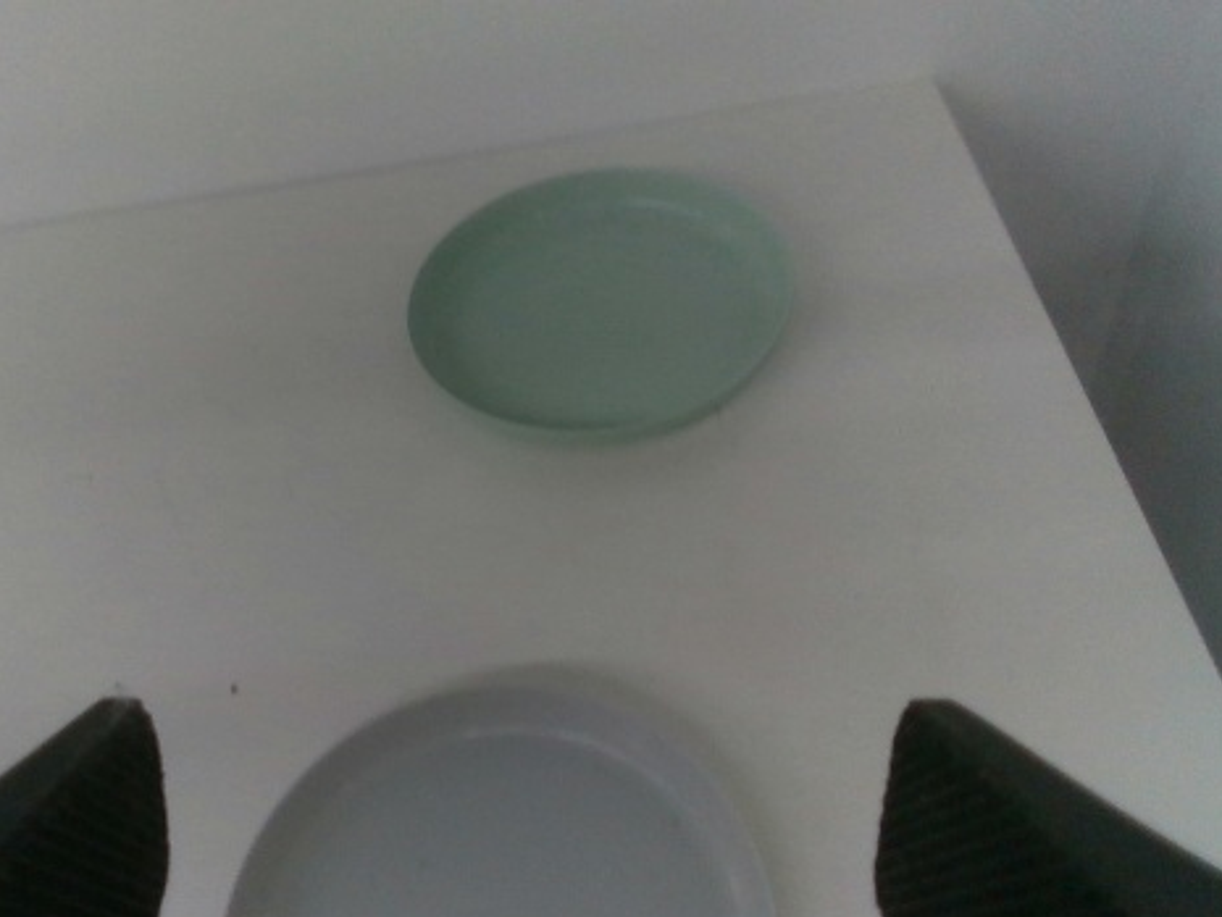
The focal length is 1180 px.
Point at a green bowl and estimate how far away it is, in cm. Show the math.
Position in the image: (603, 298)
Opposite edges: (411, 303), (792, 303)
Size in the image = 792 - 411 = 381 px
True size ~ 18.5 cm
Distance from the camera = focal length * true size / size in the image = 1180 * 18.5 / 381 = 57.3 cm
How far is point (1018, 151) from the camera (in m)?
0.710
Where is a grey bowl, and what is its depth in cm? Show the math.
Position in the image: (500, 821)
Opposite edges: (277, 807), (739, 807)
Size in the image = 739 - 277 = 462 px
True size ~ 16.1 cm
Distance from the camera = focal length * true size / size in the image = 1180 * 16.1 / 462 = 41.1 cm
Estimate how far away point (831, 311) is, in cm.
56.1
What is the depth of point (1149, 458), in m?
0.750
